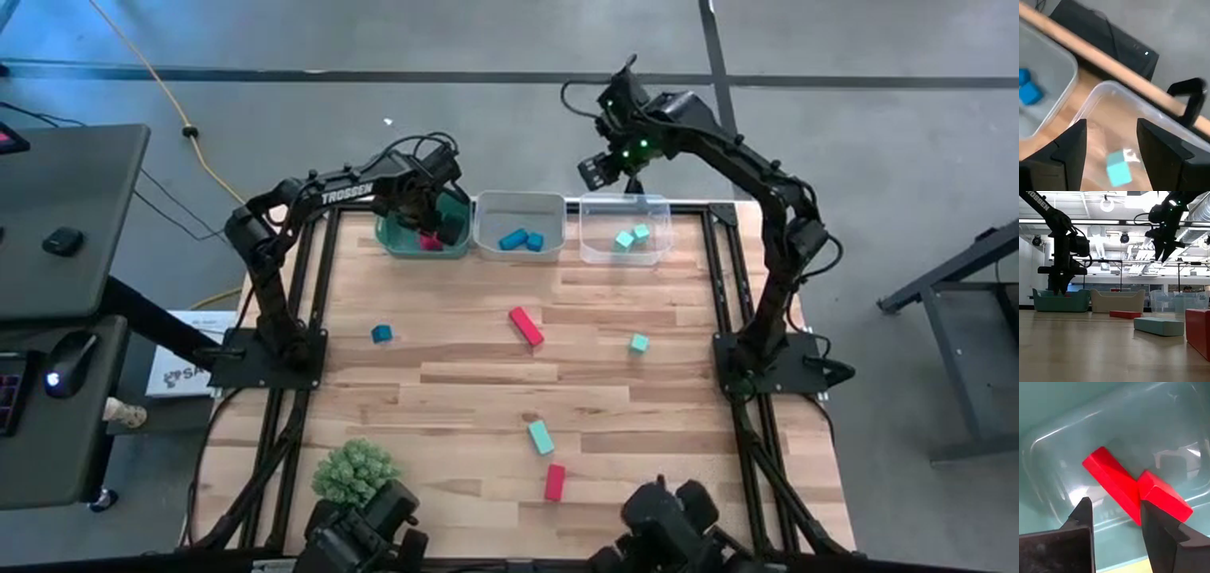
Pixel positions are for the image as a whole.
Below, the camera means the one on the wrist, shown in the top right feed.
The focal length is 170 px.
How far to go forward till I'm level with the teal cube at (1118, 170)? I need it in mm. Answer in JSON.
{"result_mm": 98}
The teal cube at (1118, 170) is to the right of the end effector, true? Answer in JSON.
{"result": true}
